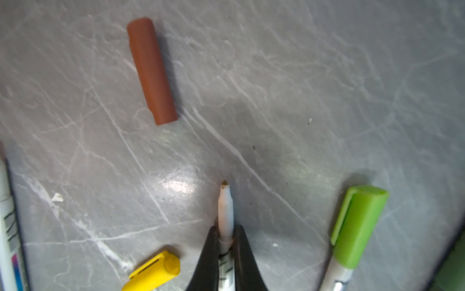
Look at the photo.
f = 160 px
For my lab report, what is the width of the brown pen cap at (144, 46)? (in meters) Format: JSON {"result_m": 0.012}
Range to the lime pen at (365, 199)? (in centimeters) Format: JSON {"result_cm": 7.8}
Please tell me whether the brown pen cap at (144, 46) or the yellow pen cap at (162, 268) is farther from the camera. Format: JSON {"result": "yellow pen cap"}
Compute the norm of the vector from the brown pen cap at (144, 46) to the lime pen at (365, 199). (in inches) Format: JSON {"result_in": 4.7}
